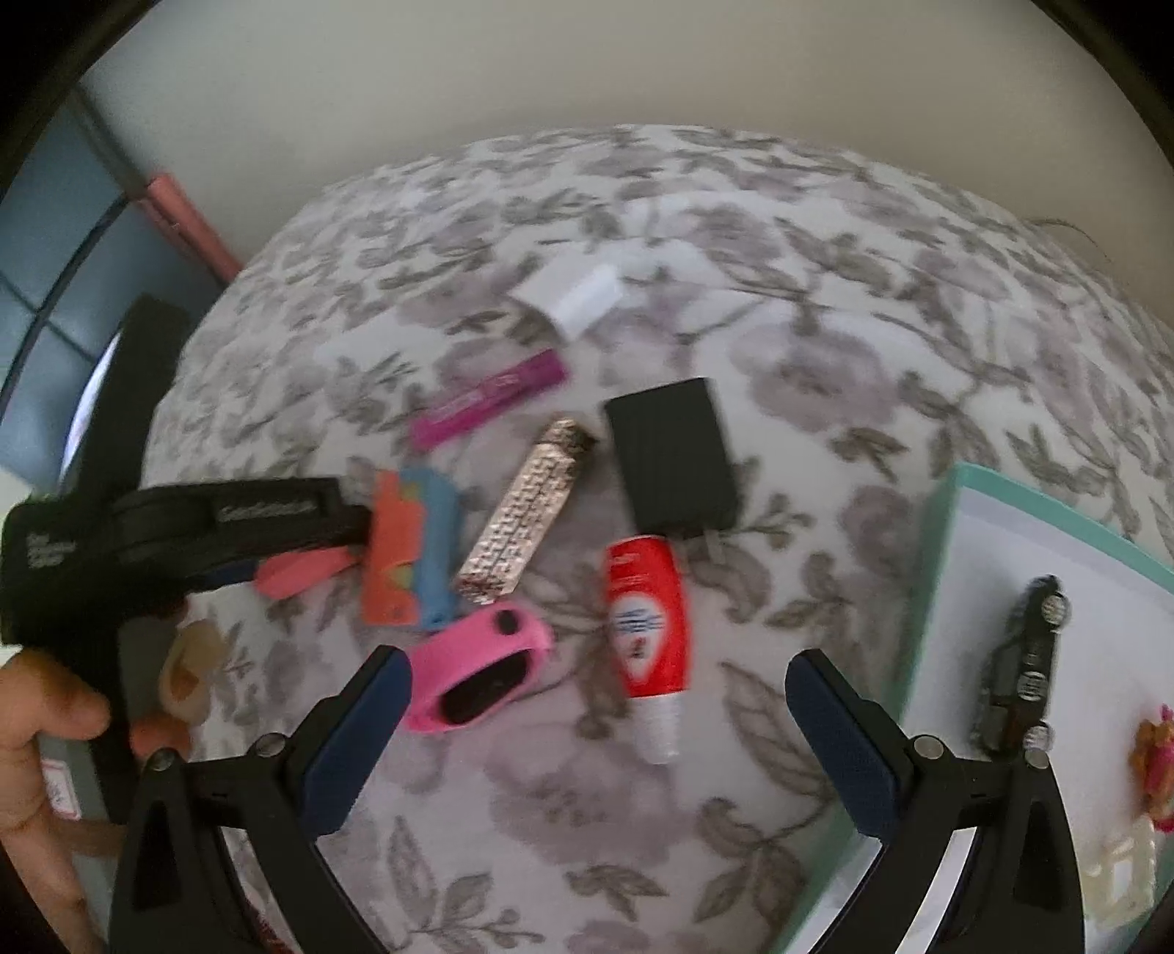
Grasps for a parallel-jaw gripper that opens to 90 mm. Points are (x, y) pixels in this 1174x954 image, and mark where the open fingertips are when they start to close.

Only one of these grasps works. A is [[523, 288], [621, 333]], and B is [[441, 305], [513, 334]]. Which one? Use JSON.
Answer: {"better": "A", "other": "slips"}

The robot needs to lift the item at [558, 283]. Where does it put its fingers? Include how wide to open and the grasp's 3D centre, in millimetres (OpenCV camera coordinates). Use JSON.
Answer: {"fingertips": [[522, 350], [616, 267]], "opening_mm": 73, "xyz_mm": [-13, -111, 219]}

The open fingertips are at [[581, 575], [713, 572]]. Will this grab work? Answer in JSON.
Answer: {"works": true}

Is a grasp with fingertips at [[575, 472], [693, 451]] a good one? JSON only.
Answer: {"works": false, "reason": "finger_hits_object"}

